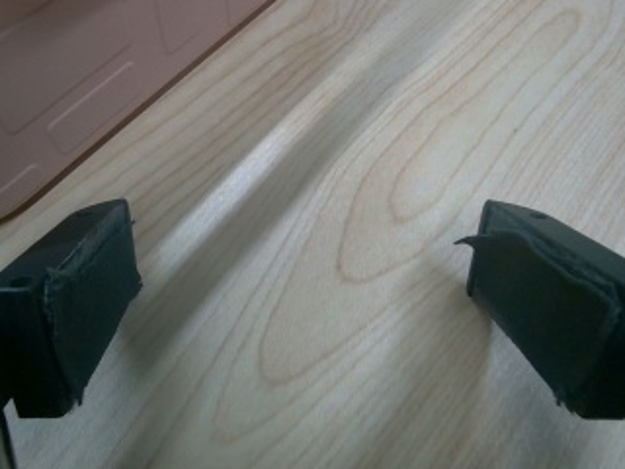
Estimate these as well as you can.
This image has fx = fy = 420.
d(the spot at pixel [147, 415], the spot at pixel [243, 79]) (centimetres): 9.5
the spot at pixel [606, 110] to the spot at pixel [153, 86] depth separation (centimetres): 2.1
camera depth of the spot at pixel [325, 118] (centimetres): 12.2
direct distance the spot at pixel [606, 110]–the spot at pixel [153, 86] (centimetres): 13.2
